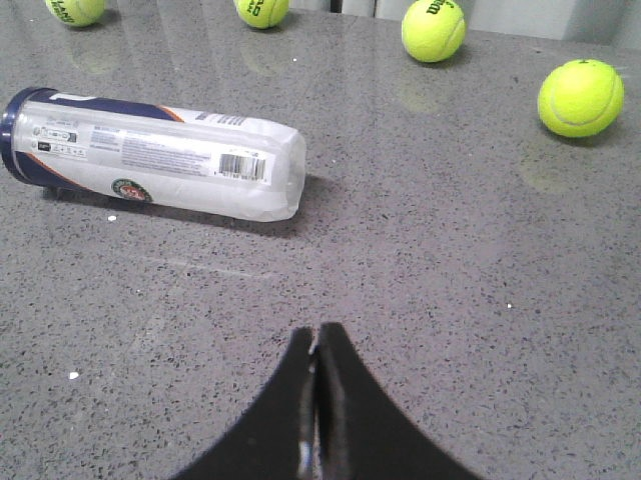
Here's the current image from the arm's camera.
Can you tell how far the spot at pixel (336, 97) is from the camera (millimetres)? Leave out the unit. 506
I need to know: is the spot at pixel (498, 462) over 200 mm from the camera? Yes.
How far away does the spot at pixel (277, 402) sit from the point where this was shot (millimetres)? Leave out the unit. 80
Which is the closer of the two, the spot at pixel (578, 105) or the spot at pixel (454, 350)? spot at pixel (454, 350)
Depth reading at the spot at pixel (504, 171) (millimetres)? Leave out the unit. 419
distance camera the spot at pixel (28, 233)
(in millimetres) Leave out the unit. 373
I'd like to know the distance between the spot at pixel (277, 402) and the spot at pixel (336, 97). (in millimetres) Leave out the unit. 457
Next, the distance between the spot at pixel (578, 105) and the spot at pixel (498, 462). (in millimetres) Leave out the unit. 298
